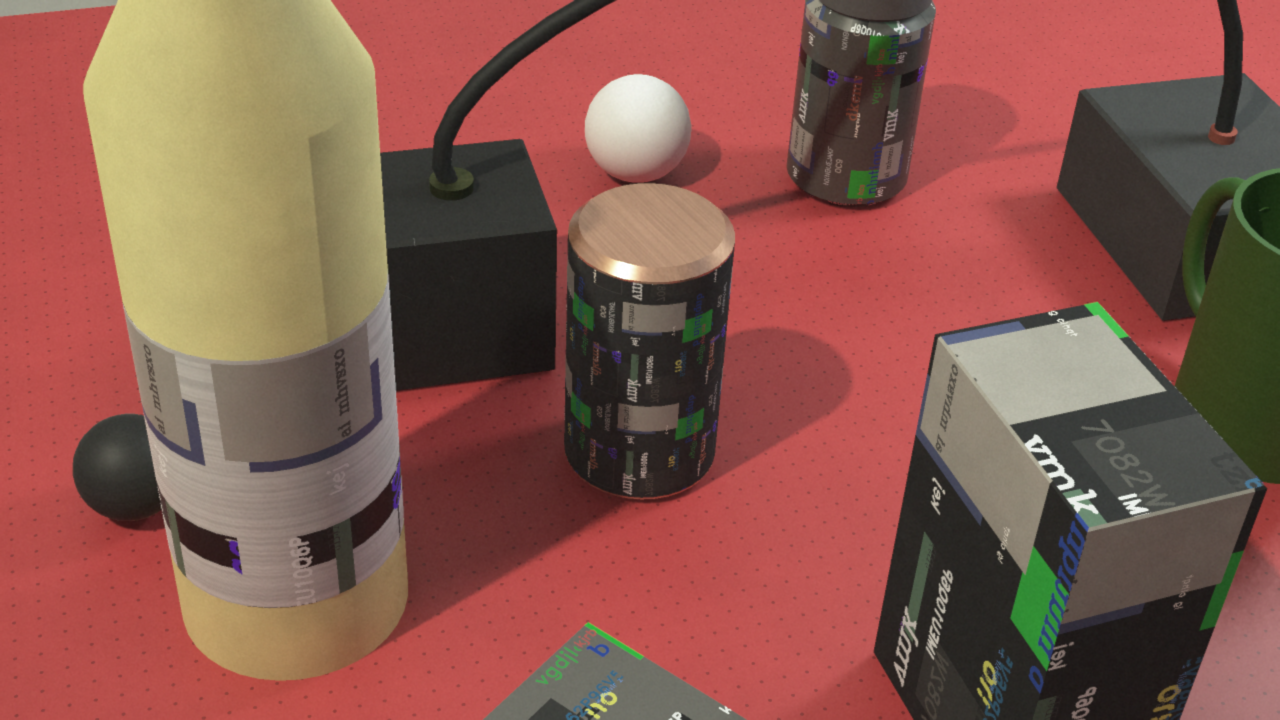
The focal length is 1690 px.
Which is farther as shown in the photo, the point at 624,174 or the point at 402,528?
the point at 624,174

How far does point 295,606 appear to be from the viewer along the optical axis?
611 mm

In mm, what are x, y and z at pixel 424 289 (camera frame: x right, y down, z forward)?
(-94, -31, 733)

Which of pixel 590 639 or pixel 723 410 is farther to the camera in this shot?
pixel 723 410

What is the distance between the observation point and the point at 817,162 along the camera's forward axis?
0.88 metres

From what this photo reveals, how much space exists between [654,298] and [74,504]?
26.1cm

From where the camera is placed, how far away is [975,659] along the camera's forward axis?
57.3 centimetres

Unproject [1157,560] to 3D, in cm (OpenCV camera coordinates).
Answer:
(15.6, 6.0, 50.9)

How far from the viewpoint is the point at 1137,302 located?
0.84 metres

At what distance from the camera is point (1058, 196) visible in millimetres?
915

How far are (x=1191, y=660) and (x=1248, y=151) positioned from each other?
369mm

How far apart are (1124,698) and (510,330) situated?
0.32 m

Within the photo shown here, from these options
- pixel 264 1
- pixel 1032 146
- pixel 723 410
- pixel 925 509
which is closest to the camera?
pixel 264 1

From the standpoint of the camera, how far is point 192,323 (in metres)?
0.53

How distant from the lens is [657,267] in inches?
25.27

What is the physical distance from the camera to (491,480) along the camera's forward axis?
72.4 cm

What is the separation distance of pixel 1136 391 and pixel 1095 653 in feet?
0.28
